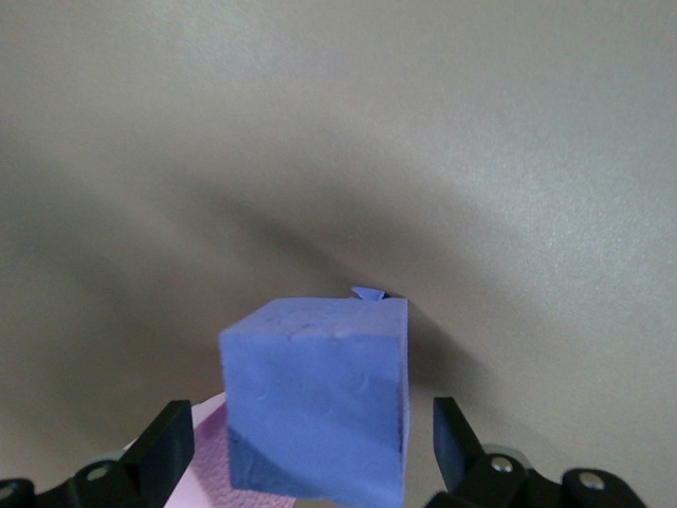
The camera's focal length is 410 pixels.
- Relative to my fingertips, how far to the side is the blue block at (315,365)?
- Right 0.003 meters.
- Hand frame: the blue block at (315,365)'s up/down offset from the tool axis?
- Up 0.030 meters.
